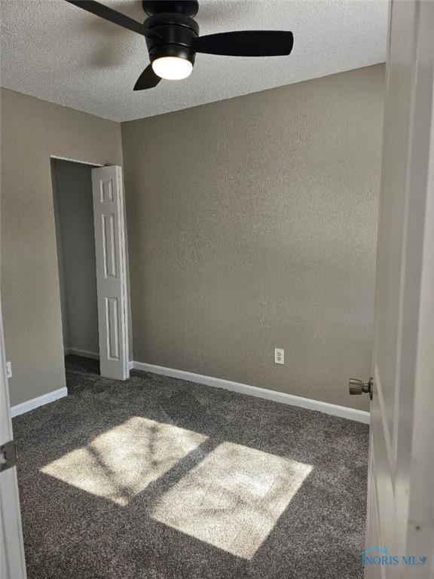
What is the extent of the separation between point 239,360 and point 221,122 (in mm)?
2013

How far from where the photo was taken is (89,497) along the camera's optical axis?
2154 millimetres

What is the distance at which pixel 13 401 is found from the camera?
319 cm

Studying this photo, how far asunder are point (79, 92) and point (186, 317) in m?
2.05

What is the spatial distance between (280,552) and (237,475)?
603mm

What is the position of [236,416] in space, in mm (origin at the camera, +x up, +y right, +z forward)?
(-968, 152, 3057)

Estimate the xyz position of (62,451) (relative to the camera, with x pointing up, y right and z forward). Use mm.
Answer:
(-1060, -1006, 2619)

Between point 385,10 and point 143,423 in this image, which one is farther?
point 143,423

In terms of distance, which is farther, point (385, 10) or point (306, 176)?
point (306, 176)

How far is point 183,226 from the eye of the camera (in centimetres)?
366

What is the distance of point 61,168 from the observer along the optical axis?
4434mm

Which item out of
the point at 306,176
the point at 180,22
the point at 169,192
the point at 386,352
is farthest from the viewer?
the point at 169,192

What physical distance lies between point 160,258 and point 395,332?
10.9ft

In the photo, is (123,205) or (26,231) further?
(123,205)

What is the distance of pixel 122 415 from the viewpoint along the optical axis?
3.13 m

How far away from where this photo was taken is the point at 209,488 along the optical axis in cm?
221

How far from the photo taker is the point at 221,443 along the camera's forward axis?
268 centimetres

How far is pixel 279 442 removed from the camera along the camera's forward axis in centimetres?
269

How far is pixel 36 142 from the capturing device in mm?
3232

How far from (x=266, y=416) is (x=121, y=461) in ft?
3.69

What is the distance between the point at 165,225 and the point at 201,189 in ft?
1.72

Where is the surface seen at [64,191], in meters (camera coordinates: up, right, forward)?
(1.09, -1.70, 4.47)

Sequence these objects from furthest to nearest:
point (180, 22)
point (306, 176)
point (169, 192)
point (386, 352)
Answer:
point (169, 192) > point (306, 176) > point (180, 22) > point (386, 352)
